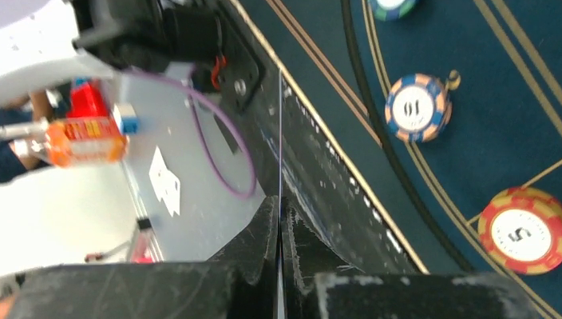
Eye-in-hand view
What is the distance between the camera and the spot at (350, 4)? Report lengths in cm. Return JSON.
Answer:
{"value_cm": 26.4}
Which is closer to where the photo was taken from, the spot at (377, 14) or the spot at (204, 177)? Return JSON.
Answer:
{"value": "spot at (377, 14)"}
Where along the depth axis is the spot at (85, 244), counting from the camera? Report lengths in cm. Return JSON.
Answer:
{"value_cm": 241.0}
Check whether the distance from the camera to the spot at (105, 207) exceeds 500 cm. Return JSON.
Answer:
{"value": false}
Does the spot at (42, 145) appear closer to the camera than the spot at (219, 175) in this picture? Return JSON.
Answer:
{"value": false}
If you measured straight from the spot at (105, 207) to the spot at (377, 14) with a ruler, what would you get? Report lengths in cm. Return JSON.
Answer:
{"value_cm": 274.9}
